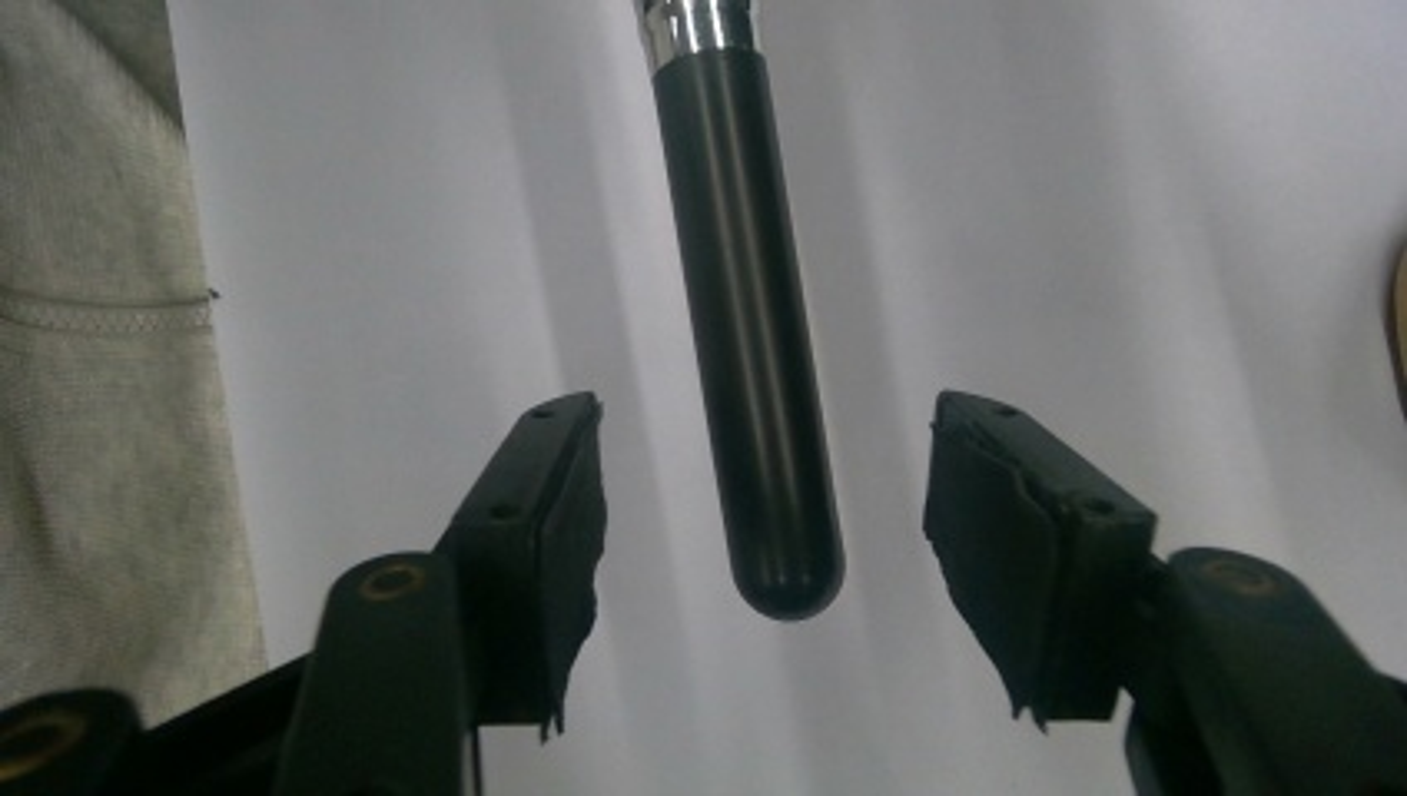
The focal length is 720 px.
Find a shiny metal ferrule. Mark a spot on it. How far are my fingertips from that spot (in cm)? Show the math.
Where the fingertips would meet: pixel (759, 440), depth: about 11.2 cm
Shiny metal ferrule: pixel (695, 34), depth: about 9.6 cm
Ahead = object depth - fingertip depth = 9.6 - 11.2 = -1.6 cm
Right of the fingertips: about -1.0 cm
Down from the fingertips: about -5.5 cm
Total distance = sqrt(ahead^2 + right^2 + down^2) = sqrt((-1.6)^2 + (-1.0)^2 + (-5.5)^2) = 5.8 cm
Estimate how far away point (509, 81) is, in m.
0.186
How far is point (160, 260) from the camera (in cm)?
21.9
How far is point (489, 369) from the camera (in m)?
0.182
